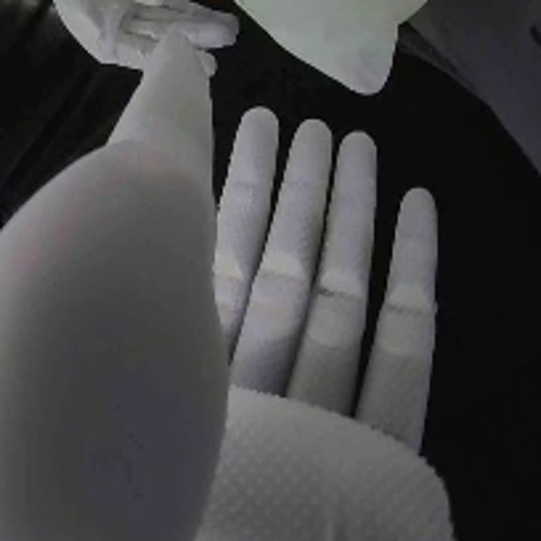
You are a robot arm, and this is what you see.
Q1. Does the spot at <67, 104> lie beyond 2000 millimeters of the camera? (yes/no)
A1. no

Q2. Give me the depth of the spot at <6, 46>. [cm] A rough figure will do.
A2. 86 centimeters

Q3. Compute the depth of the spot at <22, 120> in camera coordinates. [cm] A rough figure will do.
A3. 108 centimeters

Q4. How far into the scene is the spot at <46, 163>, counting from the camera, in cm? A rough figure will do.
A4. 121 centimeters

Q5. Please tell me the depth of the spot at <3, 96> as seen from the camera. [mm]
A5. 975 millimeters

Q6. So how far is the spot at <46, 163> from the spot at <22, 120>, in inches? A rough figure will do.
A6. 7 inches

